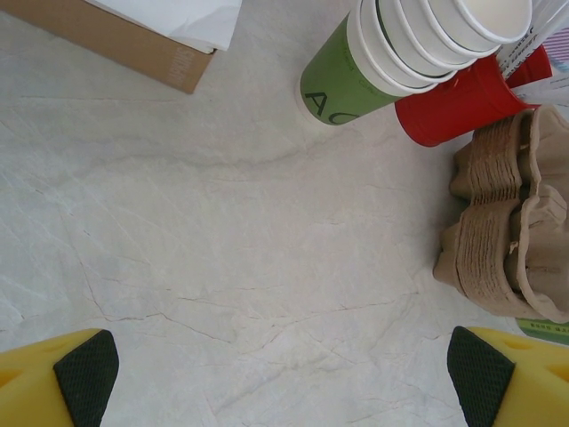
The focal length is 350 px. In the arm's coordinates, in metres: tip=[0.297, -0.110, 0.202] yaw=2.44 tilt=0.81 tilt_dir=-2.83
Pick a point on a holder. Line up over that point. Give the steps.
Holder: pixel (462, 102)
Where the gripper would land: (157, 311)
Error right in the image ≈ 0.256 m
Error up in the image ≈ 0.189 m
Image right, in the arm's axes = (cos(yaw), sin(yaw)) = (cos(2.44), sin(2.44)) = (-0.764, 0.645)
Image up, in the arm's axes = (-sin(yaw), cos(yaw)) = (-0.645, -0.764)
Move = error right × image right + error up × image up = 0.256 × (-0.764, 0.645) + 0.189 × (-0.645, -0.764) = (-0.317, 0.021) m
New position = tip + move = (0.297, -0.110) + (-0.317, 0.021) = (-0.020, -0.089) m
Distance to move = √((-0.317)² + 0.021²) = 0.318 m
Lined up to begin with (within 0.02 m)? 0.318 ≥ 0.02, so no
